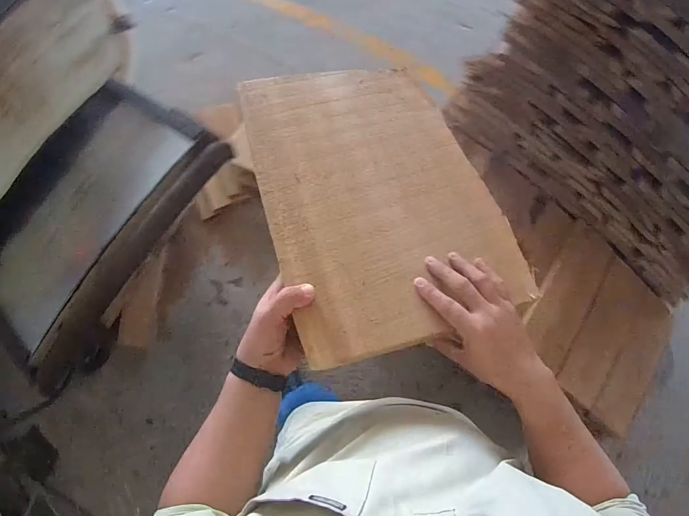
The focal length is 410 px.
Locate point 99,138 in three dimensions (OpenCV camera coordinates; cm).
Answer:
(-61.7, -30.2, 85.7)

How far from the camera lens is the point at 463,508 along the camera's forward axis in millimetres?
270

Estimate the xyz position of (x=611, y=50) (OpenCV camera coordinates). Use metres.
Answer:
(0.627, -0.491, 0.708)

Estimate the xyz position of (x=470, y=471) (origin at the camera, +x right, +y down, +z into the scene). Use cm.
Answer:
(12.3, 20.8, 34.3)

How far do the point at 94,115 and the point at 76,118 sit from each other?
5.9 centimetres

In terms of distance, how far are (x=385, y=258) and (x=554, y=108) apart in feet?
2.618

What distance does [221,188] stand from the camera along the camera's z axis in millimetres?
1661

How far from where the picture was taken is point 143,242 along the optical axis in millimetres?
796

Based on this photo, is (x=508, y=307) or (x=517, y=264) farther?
(x=517, y=264)

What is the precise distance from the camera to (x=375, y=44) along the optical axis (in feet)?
5.816

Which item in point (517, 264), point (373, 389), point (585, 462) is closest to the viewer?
point (585, 462)

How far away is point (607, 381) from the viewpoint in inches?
40.00

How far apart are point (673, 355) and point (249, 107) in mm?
2192

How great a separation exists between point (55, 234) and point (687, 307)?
8.863ft

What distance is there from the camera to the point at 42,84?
23.77 inches

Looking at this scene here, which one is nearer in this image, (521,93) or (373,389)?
(521,93)

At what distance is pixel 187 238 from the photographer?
63.92 inches

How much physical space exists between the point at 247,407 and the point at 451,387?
1230mm

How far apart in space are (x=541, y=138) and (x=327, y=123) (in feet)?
2.521

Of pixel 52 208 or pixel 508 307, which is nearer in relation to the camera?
pixel 508 307

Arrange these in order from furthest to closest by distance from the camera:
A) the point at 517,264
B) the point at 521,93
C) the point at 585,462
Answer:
the point at 521,93
the point at 517,264
the point at 585,462

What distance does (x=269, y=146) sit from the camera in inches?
21.27

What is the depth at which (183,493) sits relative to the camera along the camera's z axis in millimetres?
367
